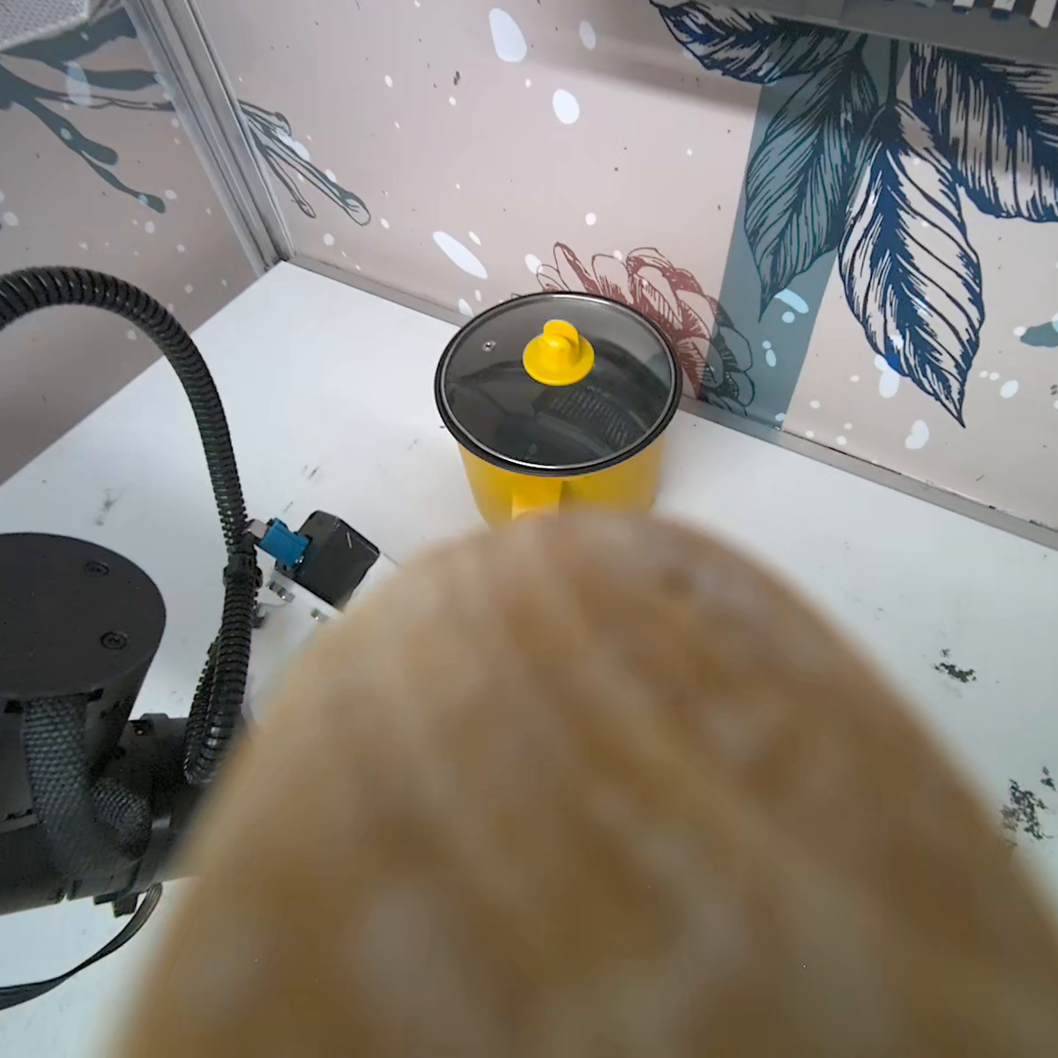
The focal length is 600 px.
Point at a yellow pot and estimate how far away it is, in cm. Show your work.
Pixel: (556, 372)
Opposite edges: (442, 417), (680, 393)
Size in pixels = sqrt((680 - 442)^2 + (417 - 393)^2) = 239 px
True size: about 16.4 cm
Depth = focal length * true size / size in pixels = 600 * 16.4 / 239 = 41.2 cm
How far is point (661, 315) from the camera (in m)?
0.565
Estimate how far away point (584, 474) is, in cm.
37.9
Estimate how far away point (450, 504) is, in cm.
51.3
